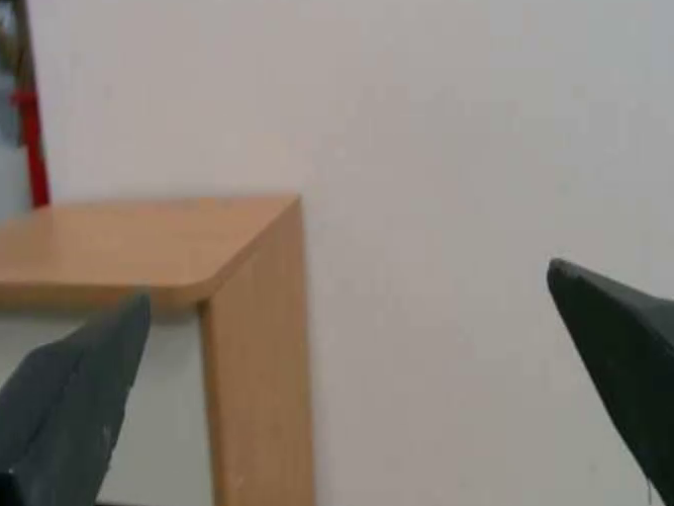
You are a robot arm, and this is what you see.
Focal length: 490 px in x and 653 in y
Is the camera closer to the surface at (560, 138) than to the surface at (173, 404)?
no
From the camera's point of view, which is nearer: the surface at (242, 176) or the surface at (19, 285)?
surface at (19, 285)
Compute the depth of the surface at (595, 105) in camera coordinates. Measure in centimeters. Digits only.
61.0
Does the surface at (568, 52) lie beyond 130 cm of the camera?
no
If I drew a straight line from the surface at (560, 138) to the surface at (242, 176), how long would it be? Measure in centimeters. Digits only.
42.3
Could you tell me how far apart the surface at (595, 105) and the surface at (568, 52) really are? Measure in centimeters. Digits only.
6.0
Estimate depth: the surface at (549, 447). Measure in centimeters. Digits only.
71.1
